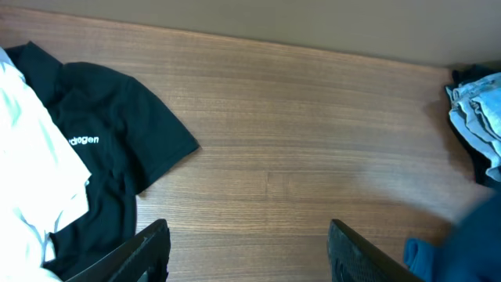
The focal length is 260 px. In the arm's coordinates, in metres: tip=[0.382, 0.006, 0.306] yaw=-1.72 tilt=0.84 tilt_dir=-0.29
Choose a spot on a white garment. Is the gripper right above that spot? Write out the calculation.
White garment: at (45, 175)
Spot straight below the gripper: (215, 238)
Gap right in the picture ≈ -0.249 m
Gap up in the picture ≈ 0.081 m
Picture right, in the arm's axes = (cos(yaw), sin(yaw)) = (cos(-1.72), sin(-1.72)) = (-0.149, -0.989)
Picture up, in the arm's axes = (-sin(yaw), cos(yaw)) = (0.989, -0.149)
Move = gap right · picture right + gap up · picture up = -0.249 · (-0.149, -0.989) + 0.081 · (0.989, -0.149) = (0.117, 0.234) m
Goal = tip + move = (0.382, 0.006) + (0.117, 0.234) = (0.499, 0.240) m
Distance to move = √(0.117² + 0.234²) = 0.262 m
Lined up (within 0.02 m)? 0.262 ≥ 0.02, so no
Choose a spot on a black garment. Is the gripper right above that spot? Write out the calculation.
Black garment: at (102, 106)
Spot straight below the gripper: (215, 238)
Gap right in the picture ≈ -0.199 m
Gap up in the picture ≈ 0.200 m
Picture right, in the arm's axes = (cos(yaw), sin(yaw)) = (cos(-1.72), sin(-1.72)) = (-0.149, -0.989)
Picture up, in the arm's axes = (-sin(yaw), cos(yaw)) = (0.989, -0.149)
Move = gap right · picture right + gap up · picture up = -0.199 · (-0.149, -0.989) + 0.200 · (0.989, -0.149) = (0.227, 0.167) m
Goal = tip + move = (0.382, 0.006) + (0.227, 0.167) = (0.609, 0.173) m
Distance to move = √(0.227² + 0.167²) = 0.282 m
Lined up (within 0.02 m)? 0.282 ≥ 0.02, so no
